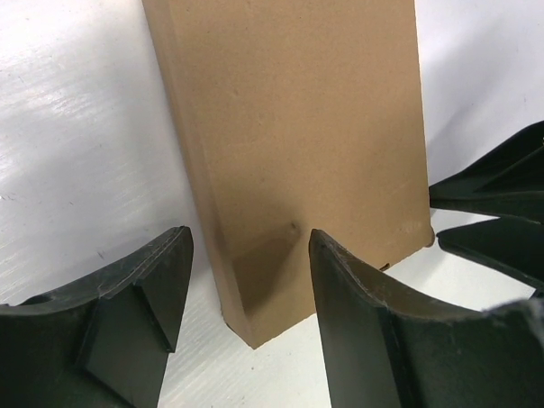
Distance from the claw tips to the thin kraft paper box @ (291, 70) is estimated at 70 millimeters.
